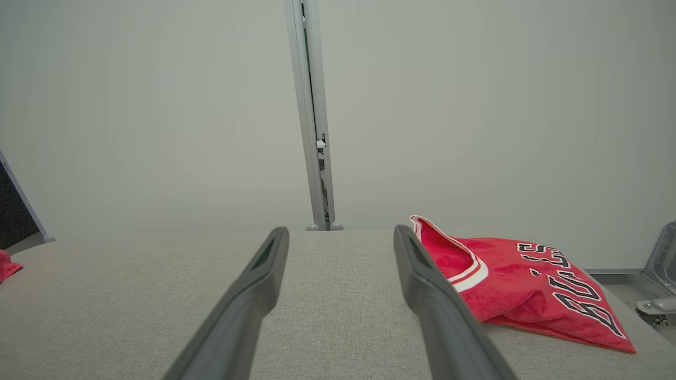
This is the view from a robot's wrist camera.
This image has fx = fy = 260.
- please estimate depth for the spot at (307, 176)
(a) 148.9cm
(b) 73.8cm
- b
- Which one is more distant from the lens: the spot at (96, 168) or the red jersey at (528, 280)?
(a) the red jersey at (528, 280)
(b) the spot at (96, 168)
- b
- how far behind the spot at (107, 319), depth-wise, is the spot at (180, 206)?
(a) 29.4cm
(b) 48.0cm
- b
